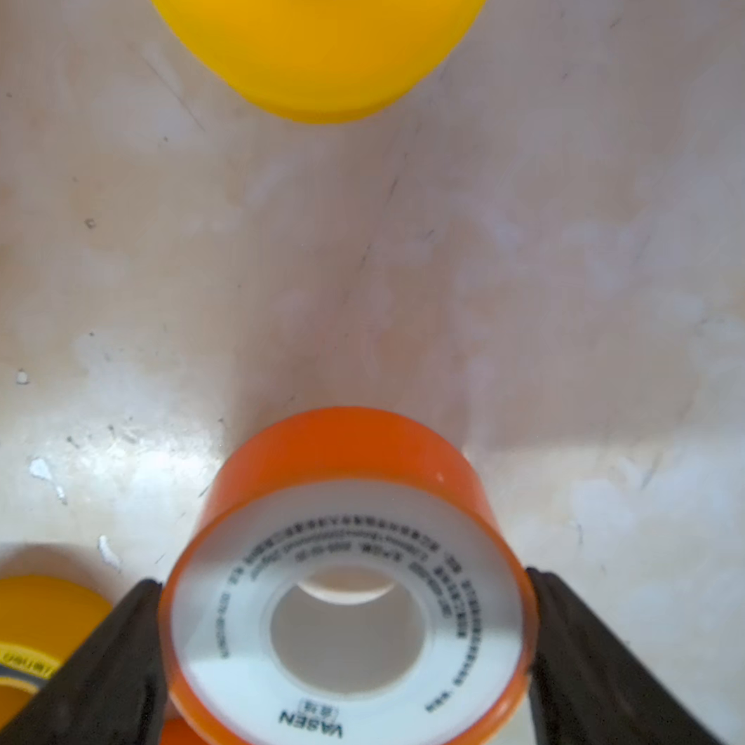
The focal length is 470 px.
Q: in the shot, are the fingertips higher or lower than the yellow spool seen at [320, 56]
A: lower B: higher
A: A
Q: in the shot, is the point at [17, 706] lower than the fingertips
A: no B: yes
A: B
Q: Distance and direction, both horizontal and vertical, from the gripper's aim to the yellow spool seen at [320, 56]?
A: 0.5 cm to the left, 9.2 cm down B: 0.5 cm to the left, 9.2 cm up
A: B
